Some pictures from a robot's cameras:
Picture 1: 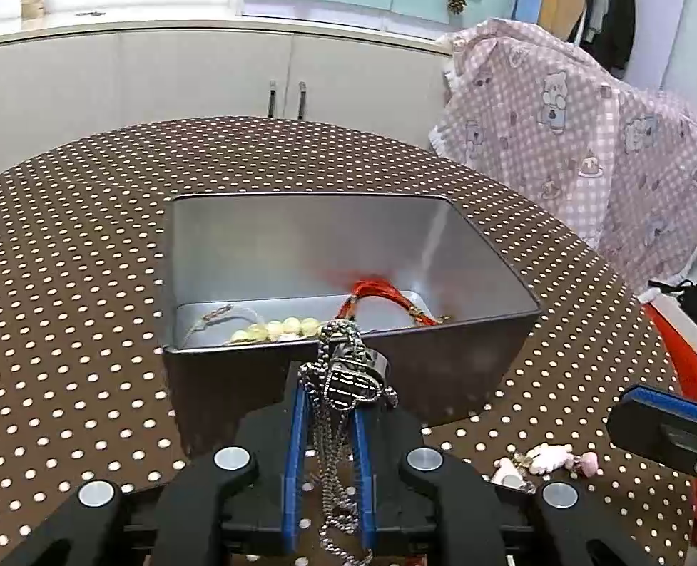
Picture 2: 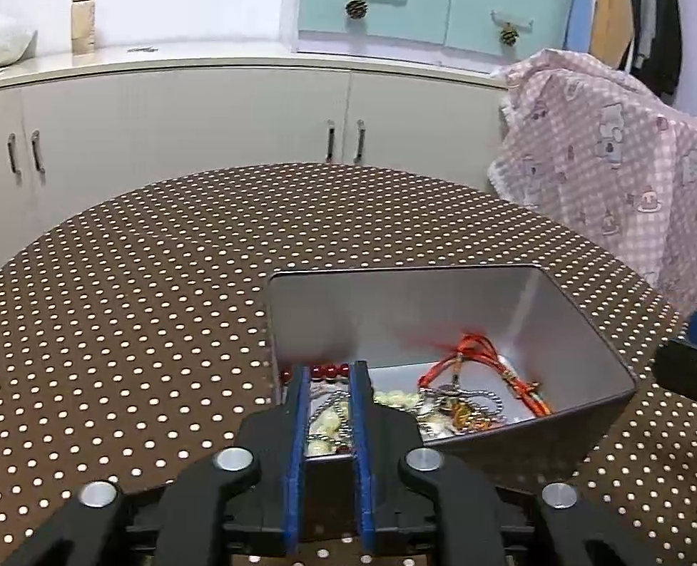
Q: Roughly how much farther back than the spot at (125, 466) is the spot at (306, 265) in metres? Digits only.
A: 0.147
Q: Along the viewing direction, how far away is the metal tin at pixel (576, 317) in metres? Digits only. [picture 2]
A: 0.188
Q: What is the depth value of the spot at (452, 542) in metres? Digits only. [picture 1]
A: 0.058
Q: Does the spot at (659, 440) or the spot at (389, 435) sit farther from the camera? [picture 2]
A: spot at (659, 440)
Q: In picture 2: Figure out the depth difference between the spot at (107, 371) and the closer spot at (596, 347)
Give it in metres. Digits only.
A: 0.033
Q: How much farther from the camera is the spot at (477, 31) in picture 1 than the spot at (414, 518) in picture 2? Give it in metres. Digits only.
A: 0.868
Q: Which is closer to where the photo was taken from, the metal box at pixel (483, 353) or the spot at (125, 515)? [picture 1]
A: spot at (125, 515)
